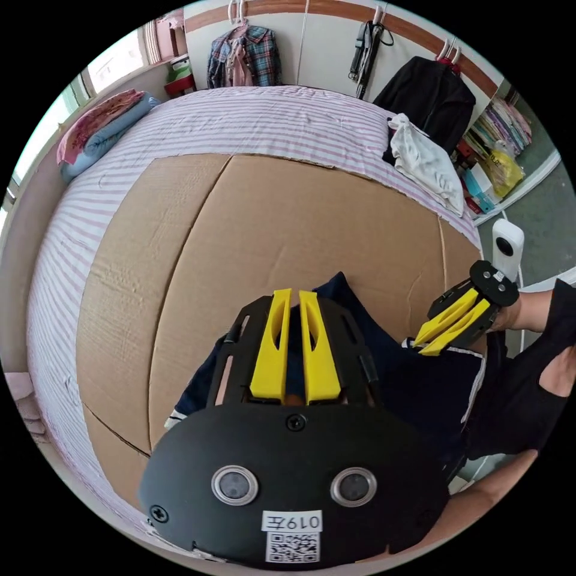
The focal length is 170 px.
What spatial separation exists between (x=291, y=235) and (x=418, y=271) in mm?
265

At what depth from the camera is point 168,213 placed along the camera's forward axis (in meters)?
0.276

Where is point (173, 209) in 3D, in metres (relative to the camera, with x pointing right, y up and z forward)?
(-0.247, 0.174, 0.279)

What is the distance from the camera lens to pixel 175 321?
24.0 cm

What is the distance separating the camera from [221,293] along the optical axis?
256 mm

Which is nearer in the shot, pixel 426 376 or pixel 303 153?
pixel 426 376

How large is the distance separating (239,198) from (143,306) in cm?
27.4

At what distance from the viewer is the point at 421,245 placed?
296mm

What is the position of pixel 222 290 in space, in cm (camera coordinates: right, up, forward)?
(-11.0, 0.2, 25.7)

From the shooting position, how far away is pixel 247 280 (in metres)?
0.262

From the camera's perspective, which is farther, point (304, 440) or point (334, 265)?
point (334, 265)

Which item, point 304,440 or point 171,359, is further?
point 171,359

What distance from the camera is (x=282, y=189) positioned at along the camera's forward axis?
0.982 ft

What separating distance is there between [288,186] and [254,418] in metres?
0.358

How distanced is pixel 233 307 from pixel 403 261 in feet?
1.060

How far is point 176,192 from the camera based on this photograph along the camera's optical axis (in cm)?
28.8

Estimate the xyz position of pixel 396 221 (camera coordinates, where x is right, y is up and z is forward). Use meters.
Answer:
(0.228, 0.150, 0.302)

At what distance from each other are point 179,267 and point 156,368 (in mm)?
184

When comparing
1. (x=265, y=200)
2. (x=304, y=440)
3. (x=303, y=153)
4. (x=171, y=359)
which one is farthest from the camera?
(x=303, y=153)

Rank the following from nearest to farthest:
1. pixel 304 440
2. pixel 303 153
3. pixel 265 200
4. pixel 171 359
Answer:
pixel 304 440, pixel 171 359, pixel 265 200, pixel 303 153

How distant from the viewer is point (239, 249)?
0.890 feet

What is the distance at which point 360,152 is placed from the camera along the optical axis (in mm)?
376

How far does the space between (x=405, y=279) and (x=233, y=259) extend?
31.7 cm
